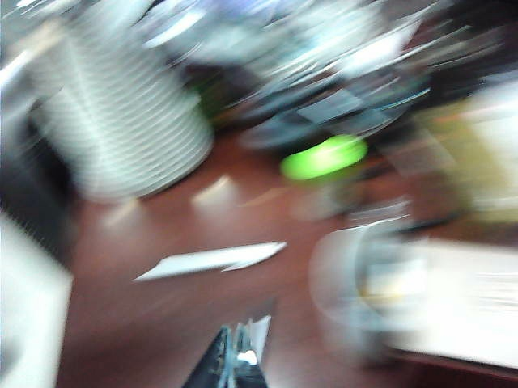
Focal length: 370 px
range to the white pen at pixel x=211, y=259 from gripper tips (centimetres) ... 34.7
